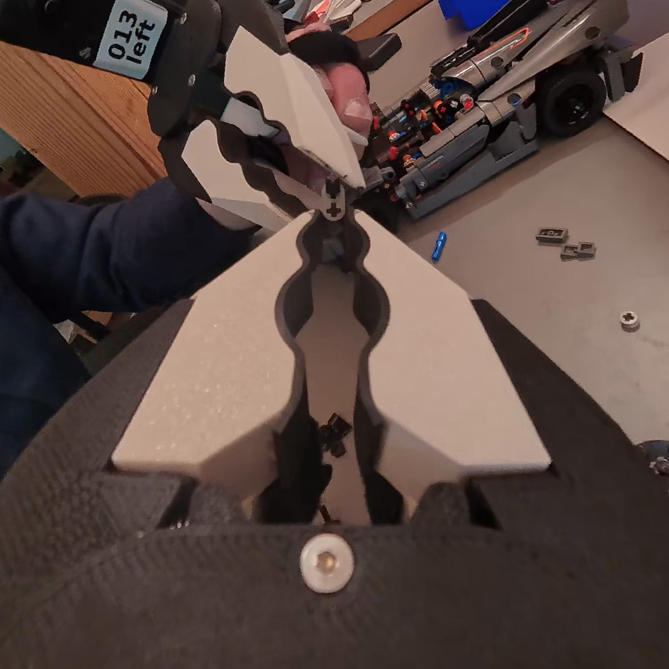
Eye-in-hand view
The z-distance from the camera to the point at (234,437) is 0.070 m.
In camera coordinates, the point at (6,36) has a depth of 0.162 m.
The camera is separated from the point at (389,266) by 0.103 m.
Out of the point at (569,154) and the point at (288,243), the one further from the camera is the point at (569,154).
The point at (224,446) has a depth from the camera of 0.069 m.
